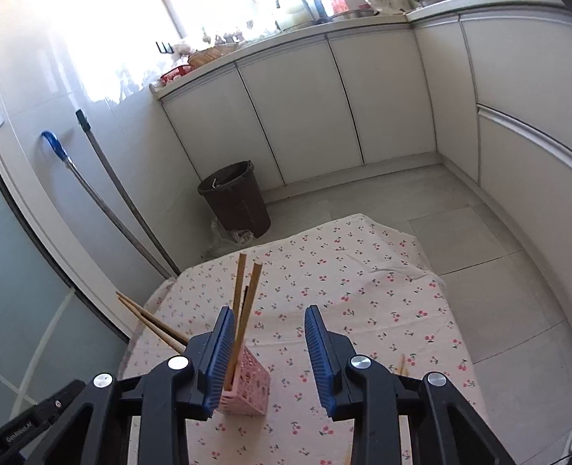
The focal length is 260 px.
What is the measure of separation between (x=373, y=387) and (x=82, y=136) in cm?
88.4

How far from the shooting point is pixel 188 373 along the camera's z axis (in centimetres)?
6.9

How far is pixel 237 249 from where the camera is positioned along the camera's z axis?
1.03 m

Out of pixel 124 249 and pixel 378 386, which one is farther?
pixel 124 249

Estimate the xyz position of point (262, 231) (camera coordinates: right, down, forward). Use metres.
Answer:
(-0.104, -0.005, 1.123)

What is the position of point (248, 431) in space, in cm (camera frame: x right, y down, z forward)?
(-4.7, 26.5, 26.7)

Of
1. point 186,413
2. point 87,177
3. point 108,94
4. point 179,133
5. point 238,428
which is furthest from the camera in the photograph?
point 179,133

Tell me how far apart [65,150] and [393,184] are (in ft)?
4.19

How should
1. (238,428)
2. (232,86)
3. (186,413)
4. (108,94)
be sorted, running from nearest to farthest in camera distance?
(186,413), (238,428), (108,94), (232,86)

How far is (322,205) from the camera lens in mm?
1181

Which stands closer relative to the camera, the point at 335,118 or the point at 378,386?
the point at 378,386

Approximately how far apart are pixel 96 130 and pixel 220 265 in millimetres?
625

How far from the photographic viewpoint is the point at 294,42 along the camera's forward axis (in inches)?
33.61

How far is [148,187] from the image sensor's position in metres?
0.85

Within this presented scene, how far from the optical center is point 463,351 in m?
0.26

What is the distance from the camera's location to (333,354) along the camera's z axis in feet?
0.26

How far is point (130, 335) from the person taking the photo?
488 millimetres

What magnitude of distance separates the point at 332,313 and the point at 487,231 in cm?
73.9

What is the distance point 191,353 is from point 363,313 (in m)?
0.34

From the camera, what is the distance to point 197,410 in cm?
5.9

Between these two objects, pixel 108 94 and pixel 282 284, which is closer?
pixel 282 284

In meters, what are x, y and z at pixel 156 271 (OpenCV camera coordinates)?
(-0.434, 0.127, 0.775)

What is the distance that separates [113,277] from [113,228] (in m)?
0.14
